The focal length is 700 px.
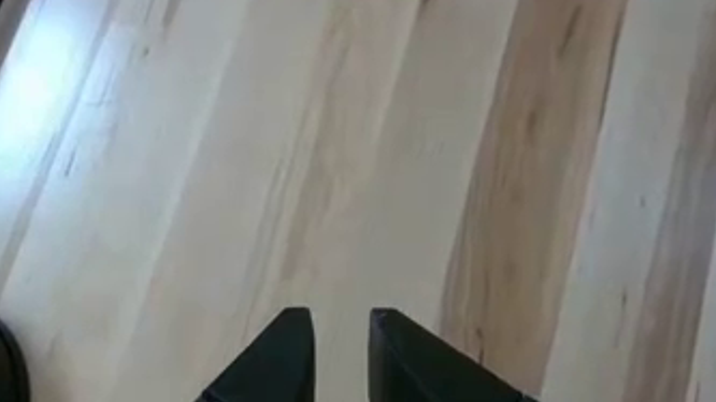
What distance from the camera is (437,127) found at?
0.987ft

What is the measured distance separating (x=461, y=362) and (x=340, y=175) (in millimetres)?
224

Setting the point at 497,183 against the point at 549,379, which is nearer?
the point at 549,379

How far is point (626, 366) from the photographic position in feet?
0.81

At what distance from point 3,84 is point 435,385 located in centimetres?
39.7

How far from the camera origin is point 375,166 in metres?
0.30

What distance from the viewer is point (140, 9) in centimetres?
38.2

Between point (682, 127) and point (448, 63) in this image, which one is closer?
point (682, 127)

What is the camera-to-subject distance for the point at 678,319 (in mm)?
247

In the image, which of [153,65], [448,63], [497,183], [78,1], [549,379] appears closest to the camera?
[549,379]

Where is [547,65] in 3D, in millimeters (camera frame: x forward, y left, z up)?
(296, -77, 55)

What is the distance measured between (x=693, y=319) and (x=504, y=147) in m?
0.09

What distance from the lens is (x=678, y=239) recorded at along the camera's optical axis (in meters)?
0.26

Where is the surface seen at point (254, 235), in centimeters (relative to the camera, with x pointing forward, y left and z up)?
(30.9, 4.7, -1.5)

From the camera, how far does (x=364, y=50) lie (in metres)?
0.33

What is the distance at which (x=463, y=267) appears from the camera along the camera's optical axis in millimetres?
276

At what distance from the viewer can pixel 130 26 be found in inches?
14.96

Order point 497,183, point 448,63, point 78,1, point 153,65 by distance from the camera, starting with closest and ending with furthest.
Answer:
point 497,183 < point 448,63 < point 153,65 < point 78,1

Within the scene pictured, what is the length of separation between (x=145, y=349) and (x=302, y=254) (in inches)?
3.31

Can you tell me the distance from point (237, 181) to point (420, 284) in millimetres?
101

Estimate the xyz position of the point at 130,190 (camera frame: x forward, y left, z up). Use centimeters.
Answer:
(34.0, 11.4, 0.5)

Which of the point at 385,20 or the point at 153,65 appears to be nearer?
the point at 385,20

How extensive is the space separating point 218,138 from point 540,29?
0.502ft
